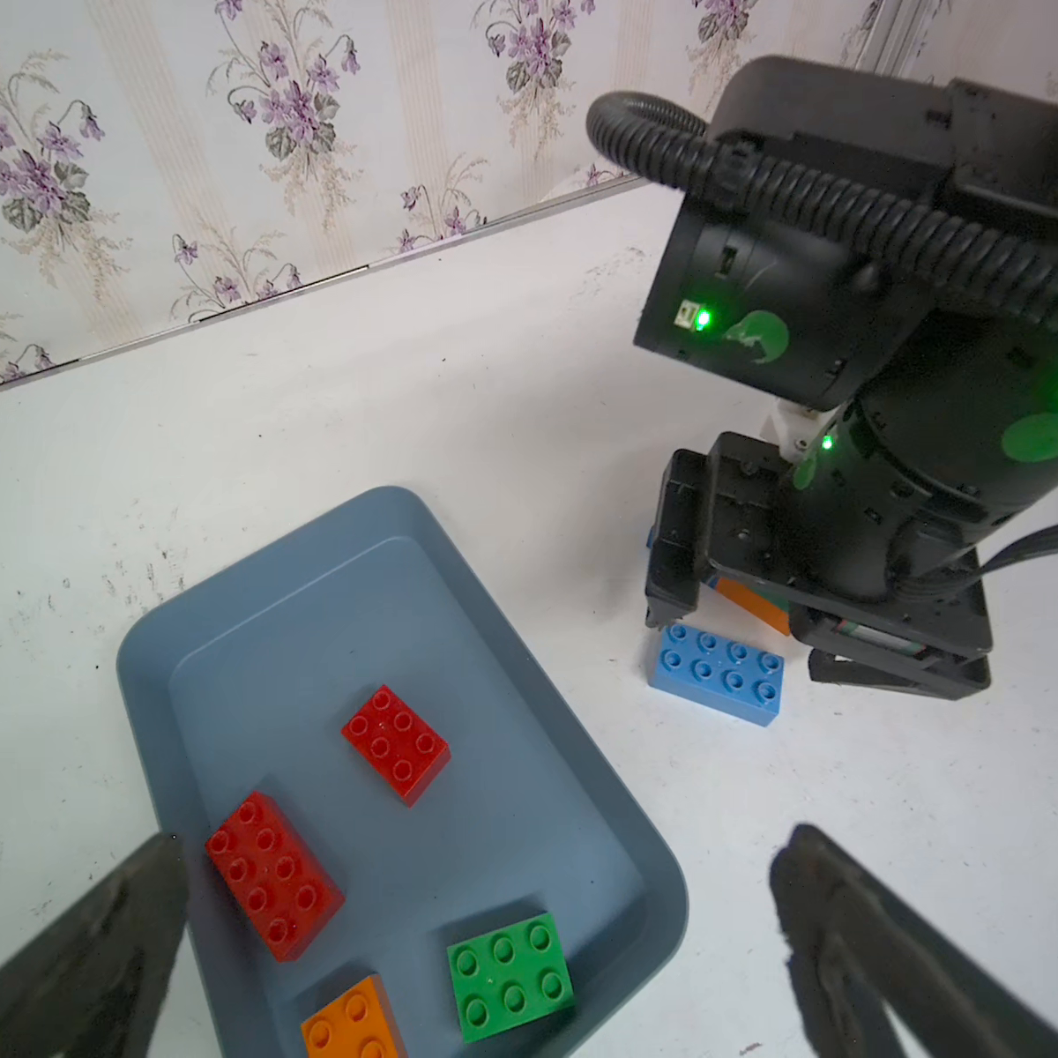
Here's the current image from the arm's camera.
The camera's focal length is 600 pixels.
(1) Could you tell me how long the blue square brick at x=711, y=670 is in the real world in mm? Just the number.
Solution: 64
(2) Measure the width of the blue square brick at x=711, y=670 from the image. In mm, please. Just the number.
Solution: 35
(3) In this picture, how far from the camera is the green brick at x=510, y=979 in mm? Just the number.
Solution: 248
